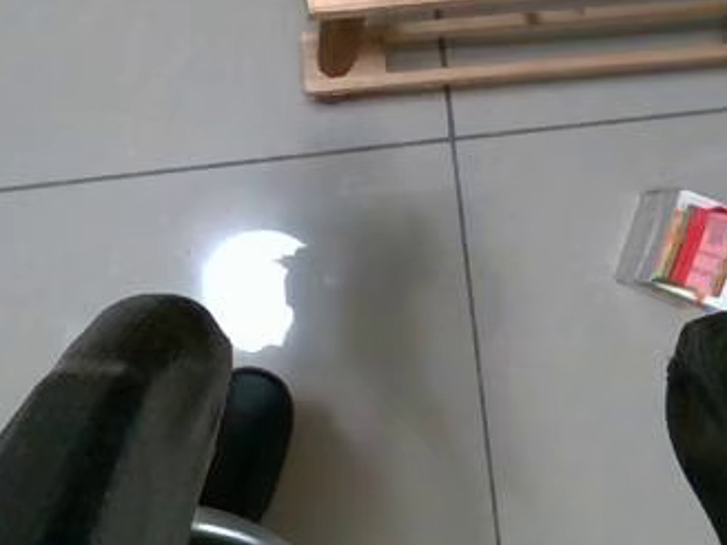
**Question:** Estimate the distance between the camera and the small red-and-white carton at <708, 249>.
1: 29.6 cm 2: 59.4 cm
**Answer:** 2: 59.4 cm

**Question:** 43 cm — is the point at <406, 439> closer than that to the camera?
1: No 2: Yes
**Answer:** 1: No

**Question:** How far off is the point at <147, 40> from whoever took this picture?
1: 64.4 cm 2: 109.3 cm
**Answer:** 1: 64.4 cm

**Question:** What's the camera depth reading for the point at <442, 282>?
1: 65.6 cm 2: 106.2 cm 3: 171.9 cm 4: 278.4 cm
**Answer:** 1: 65.6 cm

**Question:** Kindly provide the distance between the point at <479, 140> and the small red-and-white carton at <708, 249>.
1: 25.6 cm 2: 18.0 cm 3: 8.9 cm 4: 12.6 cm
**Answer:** 2: 18.0 cm

